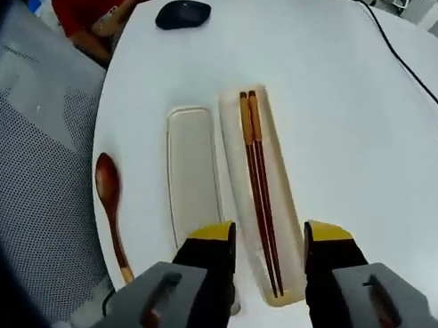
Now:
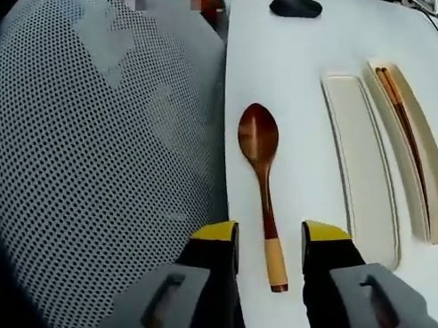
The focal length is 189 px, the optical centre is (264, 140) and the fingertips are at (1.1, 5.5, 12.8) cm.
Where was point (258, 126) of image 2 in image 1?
[103, 175]
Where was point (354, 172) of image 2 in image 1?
[183, 223]
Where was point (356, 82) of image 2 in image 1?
[206, 116]
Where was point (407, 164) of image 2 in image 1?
[247, 218]
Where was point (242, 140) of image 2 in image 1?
[96, 186]
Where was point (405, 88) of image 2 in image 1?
[270, 118]
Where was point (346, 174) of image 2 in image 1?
[175, 227]
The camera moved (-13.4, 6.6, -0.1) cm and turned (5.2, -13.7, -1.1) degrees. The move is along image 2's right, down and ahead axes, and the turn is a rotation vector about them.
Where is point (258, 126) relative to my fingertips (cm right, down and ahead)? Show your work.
In image 1: (103, 175)
Lens distortion: too large to triangulate
Depth ≈ 18.6 cm
Right of the camera = (x − centre x) × depth / focal length = (258 − 264) × 18.6 / 189 = -0.6 cm
Down from the camera = (y − centre y) × depth / focal length = (126 − 140) × 18.6 / 189 = -1.4 cm
Offset = (right, down, depth) − fingertips = (-0.6, -1.4, 18.6) − (1.1, 5.5, 12.8) = (-1.7, -6.9, 5.8) cm
If I closed now, would that point be between the fingertips? no
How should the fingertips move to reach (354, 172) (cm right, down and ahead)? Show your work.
In image 1: (183, 223)
Lens distortion: too large to triangulate
Depth ≈ 17.3 cm
Right of the camera ≈ 9.1 cm
Down from the camera ≈ 3.3 cm
Offset = (right, down, depth) − fingertips = (9.1, 3.3, 17.3) − (1.1, 5.5, 12.8) = (8.0, -2.2, 4.5) cm
If I closed now, would that point be between the fingertips? no
